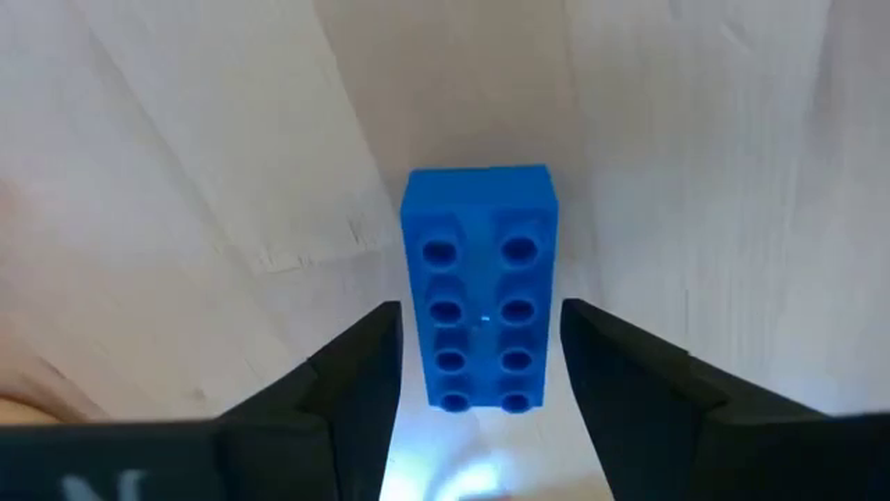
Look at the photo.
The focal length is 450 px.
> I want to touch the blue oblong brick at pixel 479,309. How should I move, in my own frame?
left 2 mm; up 7 mm; back 4 mm
